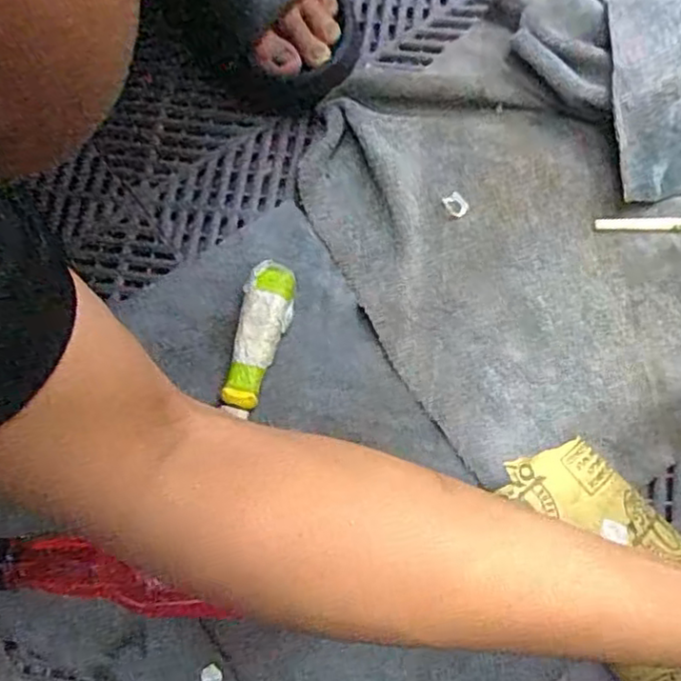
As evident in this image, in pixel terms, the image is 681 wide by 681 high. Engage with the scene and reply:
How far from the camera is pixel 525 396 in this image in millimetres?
460

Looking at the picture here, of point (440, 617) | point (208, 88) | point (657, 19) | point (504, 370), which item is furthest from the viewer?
point (208, 88)

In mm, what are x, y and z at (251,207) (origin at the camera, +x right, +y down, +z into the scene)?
(-66, -96, 547)

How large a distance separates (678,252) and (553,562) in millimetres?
349

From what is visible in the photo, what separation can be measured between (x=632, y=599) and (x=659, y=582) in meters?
0.014

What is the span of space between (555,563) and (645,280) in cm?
32.3

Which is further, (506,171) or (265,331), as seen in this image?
(506,171)

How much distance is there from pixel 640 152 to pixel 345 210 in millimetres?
219

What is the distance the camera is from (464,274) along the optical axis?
500mm

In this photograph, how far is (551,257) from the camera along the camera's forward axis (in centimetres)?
50.4

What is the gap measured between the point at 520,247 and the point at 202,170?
25.4 cm

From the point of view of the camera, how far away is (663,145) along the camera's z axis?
518mm

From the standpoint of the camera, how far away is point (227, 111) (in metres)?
0.585

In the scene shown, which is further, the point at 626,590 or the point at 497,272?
the point at 497,272

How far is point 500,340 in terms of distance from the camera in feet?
1.563

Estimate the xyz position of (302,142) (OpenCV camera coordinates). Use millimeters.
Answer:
(-28, -148, 564)

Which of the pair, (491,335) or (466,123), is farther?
(466,123)

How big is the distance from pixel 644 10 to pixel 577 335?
0.826ft

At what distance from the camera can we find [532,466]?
38.6 centimetres

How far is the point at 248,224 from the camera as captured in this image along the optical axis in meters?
0.542

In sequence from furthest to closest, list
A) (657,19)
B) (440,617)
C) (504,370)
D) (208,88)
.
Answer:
(208,88)
(657,19)
(504,370)
(440,617)

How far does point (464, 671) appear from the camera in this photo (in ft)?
1.254

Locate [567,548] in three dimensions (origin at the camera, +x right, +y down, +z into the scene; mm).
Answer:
(87, 80, 238)
